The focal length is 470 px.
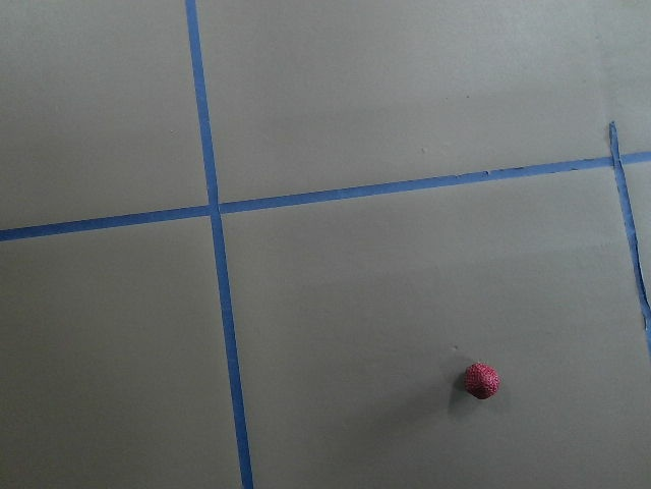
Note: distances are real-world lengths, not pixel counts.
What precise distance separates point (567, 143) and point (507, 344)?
8.22 inches

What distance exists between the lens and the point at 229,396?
42.5cm

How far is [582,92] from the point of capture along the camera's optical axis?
1.564 ft

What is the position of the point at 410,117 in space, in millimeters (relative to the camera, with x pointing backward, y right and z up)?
(-462, 82, 126)

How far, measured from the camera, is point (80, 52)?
1.460 ft

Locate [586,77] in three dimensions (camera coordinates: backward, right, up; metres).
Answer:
(-0.478, 0.264, 0.172)

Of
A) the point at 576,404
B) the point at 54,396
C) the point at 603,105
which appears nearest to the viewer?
the point at 54,396

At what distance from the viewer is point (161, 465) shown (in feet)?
1.363

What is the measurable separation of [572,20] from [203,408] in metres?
0.525

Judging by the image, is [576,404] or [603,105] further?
[603,105]

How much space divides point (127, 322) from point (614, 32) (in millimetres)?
561

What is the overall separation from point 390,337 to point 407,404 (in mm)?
63

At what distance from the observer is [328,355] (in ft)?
1.426

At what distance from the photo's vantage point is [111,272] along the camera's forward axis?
0.428 metres

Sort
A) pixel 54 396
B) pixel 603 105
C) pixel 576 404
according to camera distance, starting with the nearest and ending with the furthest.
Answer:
pixel 54 396, pixel 576 404, pixel 603 105

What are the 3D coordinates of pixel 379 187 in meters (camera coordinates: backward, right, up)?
(-0.453, 0.052, 0.057)

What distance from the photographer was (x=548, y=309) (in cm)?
45.3

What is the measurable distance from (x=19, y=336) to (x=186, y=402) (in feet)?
0.520

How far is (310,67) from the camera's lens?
1.506ft

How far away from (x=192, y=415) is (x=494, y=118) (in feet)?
1.312

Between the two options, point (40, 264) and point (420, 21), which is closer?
point (40, 264)

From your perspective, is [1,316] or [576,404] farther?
[576,404]

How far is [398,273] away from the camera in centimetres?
44.6
